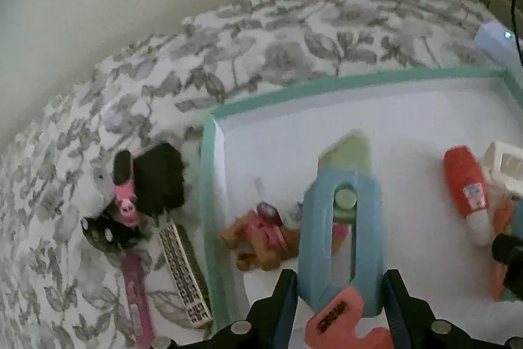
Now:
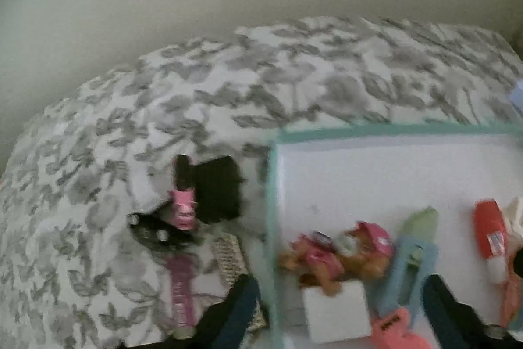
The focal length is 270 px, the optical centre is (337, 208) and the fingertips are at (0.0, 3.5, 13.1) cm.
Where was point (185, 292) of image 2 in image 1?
[138, 291]
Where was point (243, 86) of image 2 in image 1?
[185, 71]
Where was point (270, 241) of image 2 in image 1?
[208, 222]
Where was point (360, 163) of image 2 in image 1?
[304, 125]
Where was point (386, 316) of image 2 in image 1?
[326, 306]
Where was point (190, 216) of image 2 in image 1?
[131, 210]
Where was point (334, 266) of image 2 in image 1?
[276, 240]
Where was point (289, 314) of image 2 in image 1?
[231, 303]
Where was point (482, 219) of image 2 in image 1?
[455, 171]
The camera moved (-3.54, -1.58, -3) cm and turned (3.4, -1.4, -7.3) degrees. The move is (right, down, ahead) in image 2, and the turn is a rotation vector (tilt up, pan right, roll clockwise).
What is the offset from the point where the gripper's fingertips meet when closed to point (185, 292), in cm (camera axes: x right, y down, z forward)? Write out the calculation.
Match in image 1: (138, 291)
Lens distortion: too large to triangulate
Estimated depth ≈ 19.9 cm
Right of the camera ≈ -13.2 cm
Down from the camera ≈ 7.3 cm
From the fingertips = (right, down, depth) - fingertips = (-13.2, 7.3, 19.9) - (0.0, 3.5, 13.1) = (-13.2, 3.8, 6.8) cm
Is that point where the fingertips would close? no
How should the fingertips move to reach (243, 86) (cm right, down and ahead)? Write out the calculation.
Match in image 1: (185, 71)
Lens distortion: too large to triangulate
Estimated depth ≈ 28.7 cm
Right of the camera ≈ -11.3 cm
Down from the camera ≈ -14.7 cm
From the fingertips = (right, down, depth) - fingertips = (-11.3, -14.7, 28.7) - (0.0, 3.5, 13.1) = (-11.3, -18.2, 15.6) cm
Is that point where the fingertips would close? no
